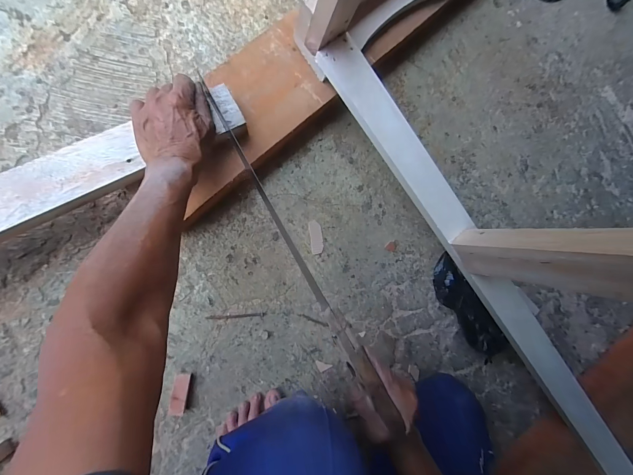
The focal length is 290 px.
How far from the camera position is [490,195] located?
0.64 metres

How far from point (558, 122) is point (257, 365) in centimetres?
85.5

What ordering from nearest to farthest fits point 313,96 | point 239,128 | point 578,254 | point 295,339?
point 578,254 → point 239,128 → point 313,96 → point 295,339

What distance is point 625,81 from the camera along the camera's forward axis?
72.1 centimetres

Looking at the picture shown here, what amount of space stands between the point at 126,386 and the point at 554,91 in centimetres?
94.1

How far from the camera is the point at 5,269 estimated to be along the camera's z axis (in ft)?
1.48

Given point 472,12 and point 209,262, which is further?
point 472,12

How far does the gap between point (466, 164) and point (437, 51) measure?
0.24m

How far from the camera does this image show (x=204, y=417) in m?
0.52

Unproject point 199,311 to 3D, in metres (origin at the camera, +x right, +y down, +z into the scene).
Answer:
(-0.209, 0.132, 0.516)

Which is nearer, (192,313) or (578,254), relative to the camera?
(578,254)

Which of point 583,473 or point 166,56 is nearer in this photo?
point 166,56

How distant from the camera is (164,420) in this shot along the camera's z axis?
503mm

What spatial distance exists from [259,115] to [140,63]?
229 mm

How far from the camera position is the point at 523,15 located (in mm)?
654

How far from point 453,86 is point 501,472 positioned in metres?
0.86

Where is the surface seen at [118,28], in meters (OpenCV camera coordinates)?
(-0.330, -0.348, 0.483)

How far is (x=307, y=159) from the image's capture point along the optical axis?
1.821 feet

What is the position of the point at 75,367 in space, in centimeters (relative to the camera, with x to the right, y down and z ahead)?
(-16.3, 8.7, 19.6)

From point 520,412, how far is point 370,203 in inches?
23.42

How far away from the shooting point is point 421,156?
479mm

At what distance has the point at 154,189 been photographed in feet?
1.07

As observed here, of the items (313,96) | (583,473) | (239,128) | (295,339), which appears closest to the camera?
(239,128)
